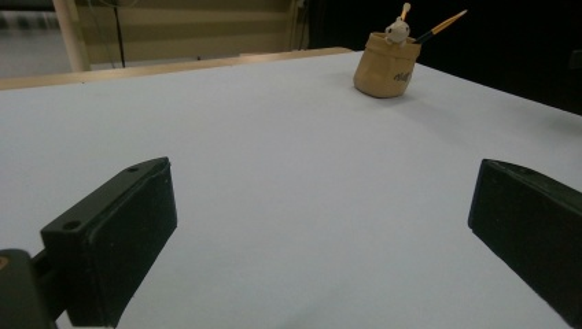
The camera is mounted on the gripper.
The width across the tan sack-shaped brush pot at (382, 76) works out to 7.7 cm.
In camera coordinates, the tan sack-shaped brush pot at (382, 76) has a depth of 41.2 cm.
